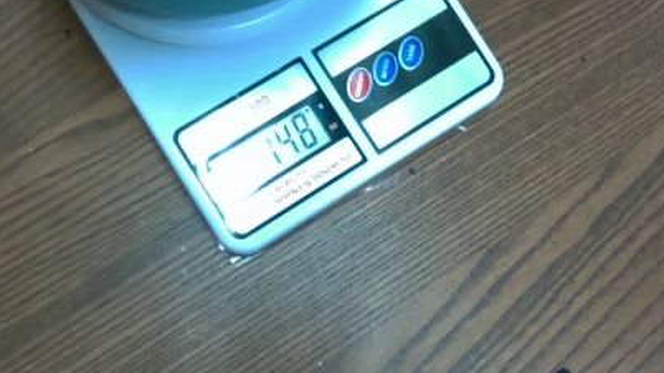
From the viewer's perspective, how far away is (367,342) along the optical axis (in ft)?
0.774

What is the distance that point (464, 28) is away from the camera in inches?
10.13

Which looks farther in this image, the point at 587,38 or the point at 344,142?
the point at 587,38

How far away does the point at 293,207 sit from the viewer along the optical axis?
0.232m

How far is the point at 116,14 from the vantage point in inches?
8.78

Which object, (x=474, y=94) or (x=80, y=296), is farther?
(x=474, y=94)

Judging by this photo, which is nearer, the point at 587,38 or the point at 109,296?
the point at 109,296

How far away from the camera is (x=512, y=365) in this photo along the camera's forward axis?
0.787ft

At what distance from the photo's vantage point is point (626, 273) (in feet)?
0.838

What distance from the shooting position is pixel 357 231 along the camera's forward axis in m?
0.248

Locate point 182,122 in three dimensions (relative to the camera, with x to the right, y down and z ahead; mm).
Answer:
(-66, -28, 233)

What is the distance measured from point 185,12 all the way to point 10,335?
15.8 centimetres

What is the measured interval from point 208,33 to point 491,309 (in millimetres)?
174

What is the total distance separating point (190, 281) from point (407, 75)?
0.135 metres

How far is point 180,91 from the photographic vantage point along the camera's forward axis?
235 mm

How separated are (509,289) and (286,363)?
10.7 cm

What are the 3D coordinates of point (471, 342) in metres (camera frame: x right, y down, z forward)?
(0.062, 0.070, 0.241)

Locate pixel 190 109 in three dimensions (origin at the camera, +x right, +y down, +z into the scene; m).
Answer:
(-0.062, -0.034, 0.234)

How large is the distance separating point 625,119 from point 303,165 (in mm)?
161

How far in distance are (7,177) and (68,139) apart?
0.033 m

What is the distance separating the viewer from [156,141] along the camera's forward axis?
9.09 inches
